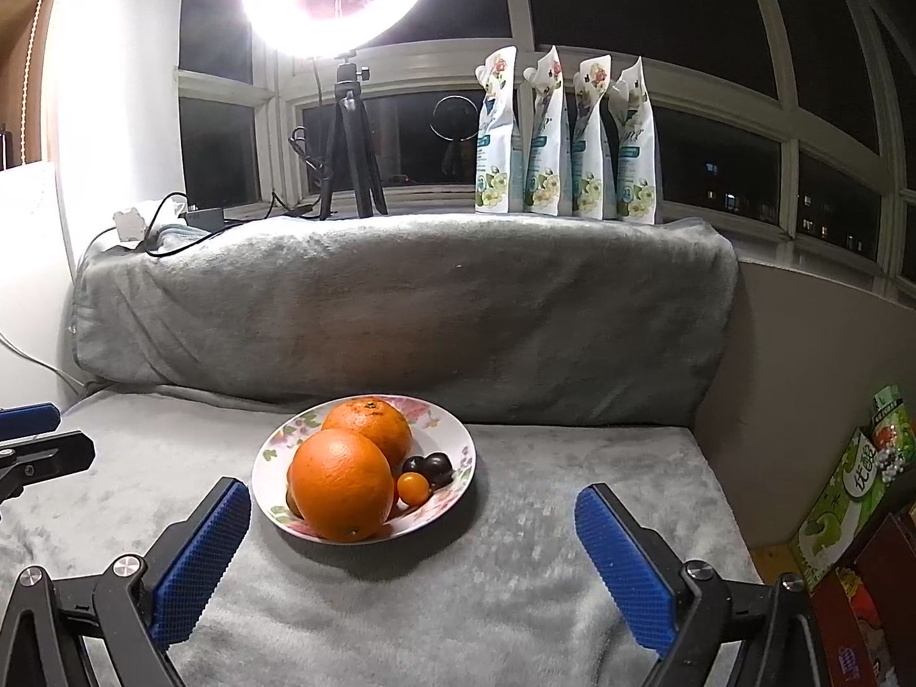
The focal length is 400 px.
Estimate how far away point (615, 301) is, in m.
0.305
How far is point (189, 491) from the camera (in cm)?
31.2
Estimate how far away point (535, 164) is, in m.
0.432
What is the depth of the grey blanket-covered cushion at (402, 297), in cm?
37.8
